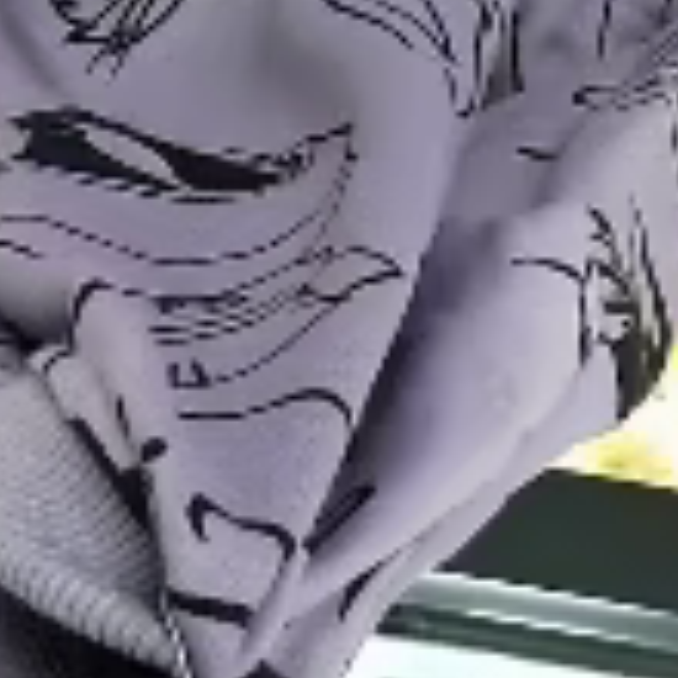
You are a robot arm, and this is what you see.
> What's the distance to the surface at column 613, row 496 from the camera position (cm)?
The depth is 46.5 centimetres.
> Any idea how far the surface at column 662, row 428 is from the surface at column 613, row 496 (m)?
It's about 0.026 metres.
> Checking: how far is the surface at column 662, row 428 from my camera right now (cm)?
Roughly 46.1 centimetres from the viewpoint.
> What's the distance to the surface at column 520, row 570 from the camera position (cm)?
That's 46.5 centimetres.
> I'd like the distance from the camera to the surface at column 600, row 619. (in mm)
The camera is 469 millimetres from the surface at column 600, row 619.
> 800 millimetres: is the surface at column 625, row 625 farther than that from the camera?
No.
